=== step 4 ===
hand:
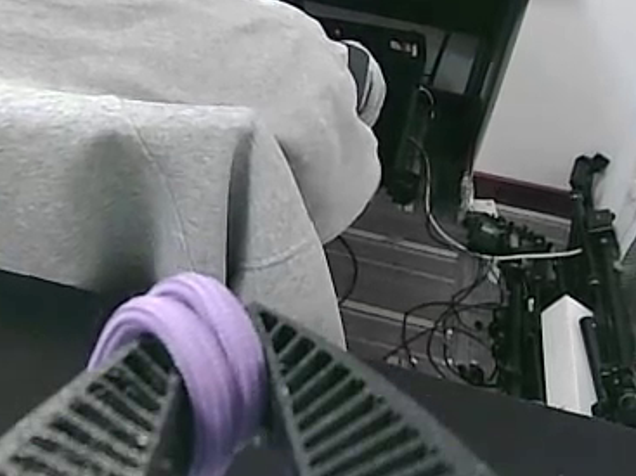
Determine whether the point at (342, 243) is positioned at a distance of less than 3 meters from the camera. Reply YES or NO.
YES
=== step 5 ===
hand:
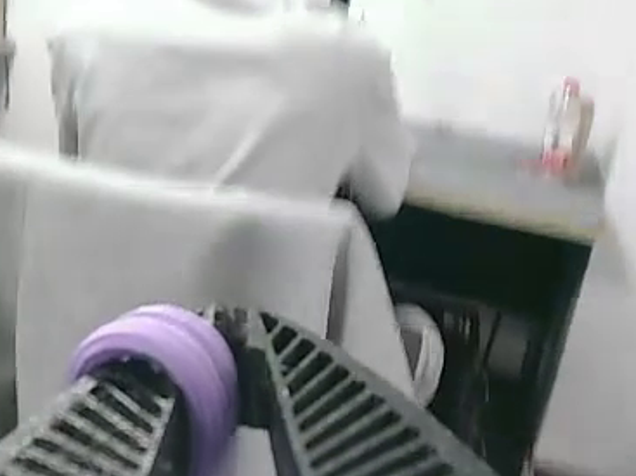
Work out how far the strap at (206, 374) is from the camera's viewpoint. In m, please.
0.12 meters
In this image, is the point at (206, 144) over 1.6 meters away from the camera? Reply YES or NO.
NO
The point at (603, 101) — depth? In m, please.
1.79 meters
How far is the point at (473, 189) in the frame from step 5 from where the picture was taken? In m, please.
1.60 meters
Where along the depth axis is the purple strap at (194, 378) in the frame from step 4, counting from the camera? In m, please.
0.12 meters
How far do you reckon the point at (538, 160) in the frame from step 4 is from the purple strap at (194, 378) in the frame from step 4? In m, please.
1.86 meters
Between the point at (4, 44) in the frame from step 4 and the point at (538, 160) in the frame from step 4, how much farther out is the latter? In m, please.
1.37 meters
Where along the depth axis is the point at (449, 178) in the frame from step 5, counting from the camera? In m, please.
1.64 meters
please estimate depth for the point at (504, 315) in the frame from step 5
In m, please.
1.85 meters
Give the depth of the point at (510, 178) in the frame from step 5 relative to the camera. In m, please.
1.68 meters
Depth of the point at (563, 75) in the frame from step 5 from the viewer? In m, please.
1.80 meters
